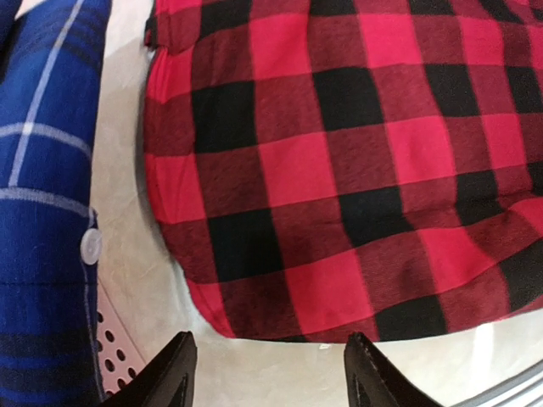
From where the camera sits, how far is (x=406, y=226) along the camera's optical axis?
0.514 ft

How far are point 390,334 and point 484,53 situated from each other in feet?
0.689

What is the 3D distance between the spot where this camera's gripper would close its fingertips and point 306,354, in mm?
95

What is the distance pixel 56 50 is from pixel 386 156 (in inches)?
6.94

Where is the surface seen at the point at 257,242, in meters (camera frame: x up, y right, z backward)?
(-0.025, -0.007, -0.163)

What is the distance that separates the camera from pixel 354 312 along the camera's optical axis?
0.141 metres

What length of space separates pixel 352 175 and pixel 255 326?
10.5 centimetres

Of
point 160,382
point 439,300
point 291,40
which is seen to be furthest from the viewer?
point 291,40

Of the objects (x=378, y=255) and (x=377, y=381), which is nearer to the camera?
(x=377, y=381)

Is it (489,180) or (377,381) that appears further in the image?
(489,180)

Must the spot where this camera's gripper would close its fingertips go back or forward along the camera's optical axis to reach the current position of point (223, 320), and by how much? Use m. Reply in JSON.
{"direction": "forward", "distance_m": 0.064}

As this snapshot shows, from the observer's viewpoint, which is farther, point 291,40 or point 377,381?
point 291,40

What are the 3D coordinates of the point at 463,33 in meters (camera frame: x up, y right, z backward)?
(0.125, 0.146, -0.159)

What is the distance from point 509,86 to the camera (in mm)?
158

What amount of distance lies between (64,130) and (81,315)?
0.187 feet

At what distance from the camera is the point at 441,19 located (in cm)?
15.9

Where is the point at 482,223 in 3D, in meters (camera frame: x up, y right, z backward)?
(-0.016, 0.138, -0.152)

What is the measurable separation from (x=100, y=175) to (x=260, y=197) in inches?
4.61

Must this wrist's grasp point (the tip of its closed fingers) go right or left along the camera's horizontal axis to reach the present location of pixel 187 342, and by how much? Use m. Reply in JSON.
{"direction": "left", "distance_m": 0.027}

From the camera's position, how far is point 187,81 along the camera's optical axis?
16.1 cm

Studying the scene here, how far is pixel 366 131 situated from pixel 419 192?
5.0 centimetres

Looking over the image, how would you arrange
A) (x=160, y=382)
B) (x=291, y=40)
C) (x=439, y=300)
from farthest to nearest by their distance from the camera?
(x=291, y=40), (x=439, y=300), (x=160, y=382)

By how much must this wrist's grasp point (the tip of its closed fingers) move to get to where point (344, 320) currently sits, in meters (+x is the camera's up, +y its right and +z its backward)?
(-0.012, 0.039, -0.048)

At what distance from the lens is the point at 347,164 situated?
16.7 centimetres

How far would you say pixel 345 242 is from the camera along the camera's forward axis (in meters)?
0.157

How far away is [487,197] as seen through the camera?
159 millimetres

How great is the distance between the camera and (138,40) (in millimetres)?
181
